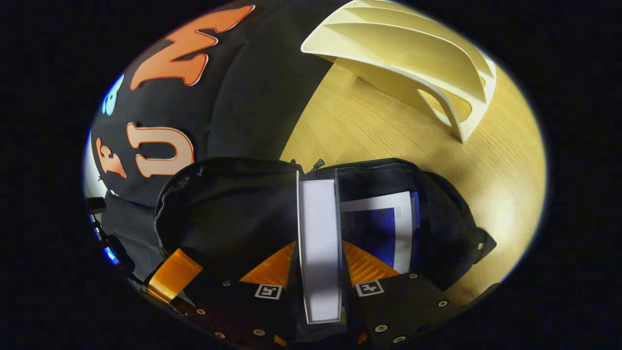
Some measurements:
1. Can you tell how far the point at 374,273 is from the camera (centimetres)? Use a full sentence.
The point at 374,273 has a depth from the camera of 8.0 centimetres.
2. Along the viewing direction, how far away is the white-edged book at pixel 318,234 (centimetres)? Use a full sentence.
The white-edged book at pixel 318,234 appears at a camera distance of 12.1 centimetres.
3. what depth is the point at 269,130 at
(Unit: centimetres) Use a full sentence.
In this image, the depth of the point at 269,130 is roughly 54.8 centimetres.
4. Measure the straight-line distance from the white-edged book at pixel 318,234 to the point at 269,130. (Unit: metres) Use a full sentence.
A string stretched from the white-edged book at pixel 318,234 to the point at 269,130 would measure 0.526 metres.
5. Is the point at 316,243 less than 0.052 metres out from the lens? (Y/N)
N
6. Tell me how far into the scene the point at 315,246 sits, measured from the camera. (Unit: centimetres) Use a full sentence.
The camera is separated from the point at 315,246 by 11.8 centimetres.
